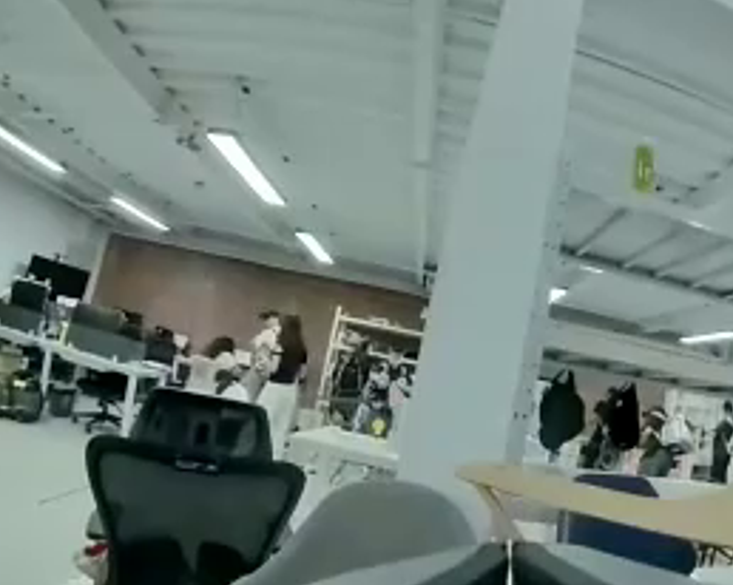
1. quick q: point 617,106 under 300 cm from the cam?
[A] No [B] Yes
B
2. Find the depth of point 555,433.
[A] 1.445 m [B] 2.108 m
A
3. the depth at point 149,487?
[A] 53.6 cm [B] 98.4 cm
B
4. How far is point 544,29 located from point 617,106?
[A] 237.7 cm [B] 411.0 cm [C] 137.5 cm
C
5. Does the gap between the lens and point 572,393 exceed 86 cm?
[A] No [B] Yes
B
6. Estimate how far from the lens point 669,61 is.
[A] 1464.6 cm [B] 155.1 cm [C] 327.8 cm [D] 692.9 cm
B
